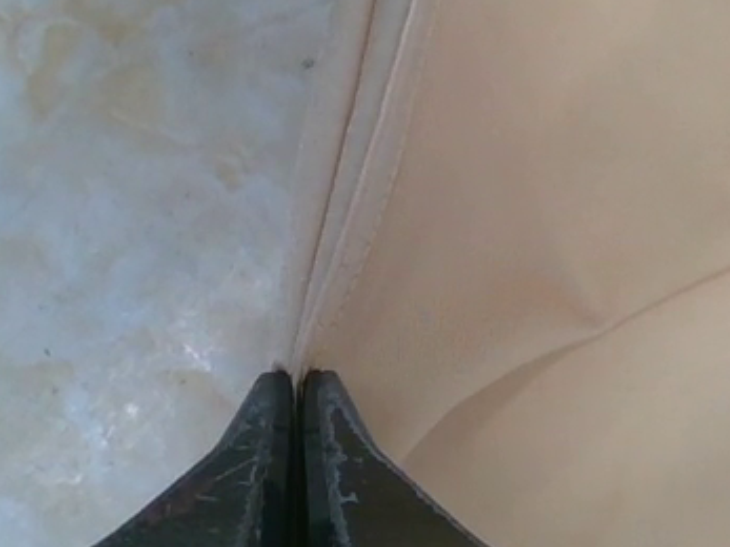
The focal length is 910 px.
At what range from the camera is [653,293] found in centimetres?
19.5

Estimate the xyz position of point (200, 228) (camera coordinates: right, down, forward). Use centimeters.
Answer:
(-3.6, -1.0, 19.5)

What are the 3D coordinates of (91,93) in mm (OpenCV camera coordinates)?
(-59, -39, 194)

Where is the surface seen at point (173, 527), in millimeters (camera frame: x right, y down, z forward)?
(-18, 24, 85)

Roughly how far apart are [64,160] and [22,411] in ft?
0.181

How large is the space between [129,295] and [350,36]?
0.073 m

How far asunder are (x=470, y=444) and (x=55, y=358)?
0.091m

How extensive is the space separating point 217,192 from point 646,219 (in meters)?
0.091

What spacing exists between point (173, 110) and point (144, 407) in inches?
2.53

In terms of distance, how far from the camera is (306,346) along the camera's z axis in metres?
0.190

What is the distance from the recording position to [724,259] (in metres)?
0.196

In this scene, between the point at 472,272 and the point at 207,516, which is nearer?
the point at 207,516

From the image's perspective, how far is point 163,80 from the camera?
0.194m

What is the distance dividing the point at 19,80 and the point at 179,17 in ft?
0.122

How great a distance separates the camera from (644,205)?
193 millimetres

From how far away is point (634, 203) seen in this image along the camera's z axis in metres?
0.193

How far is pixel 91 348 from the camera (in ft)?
0.638

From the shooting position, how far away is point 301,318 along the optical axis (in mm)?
192

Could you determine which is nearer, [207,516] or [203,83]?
[207,516]

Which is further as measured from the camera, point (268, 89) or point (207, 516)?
point (268, 89)

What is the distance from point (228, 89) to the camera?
195 millimetres
